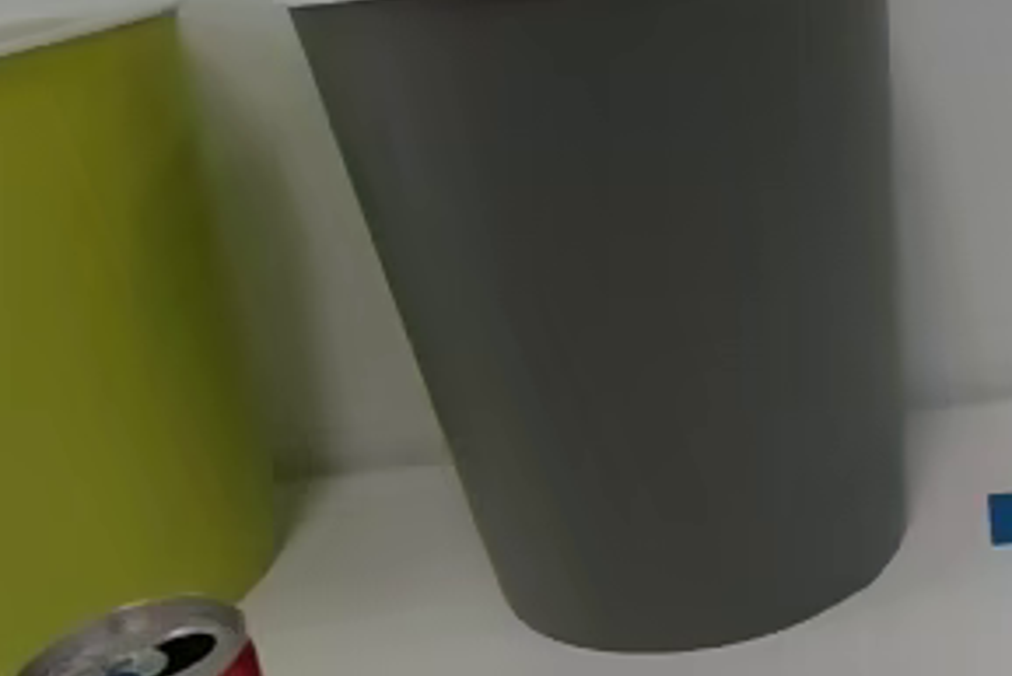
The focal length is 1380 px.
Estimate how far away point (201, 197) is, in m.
0.534
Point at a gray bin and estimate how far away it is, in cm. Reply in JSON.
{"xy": [639, 253], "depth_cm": 40.5}
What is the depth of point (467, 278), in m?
0.418
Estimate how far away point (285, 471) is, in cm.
65.5
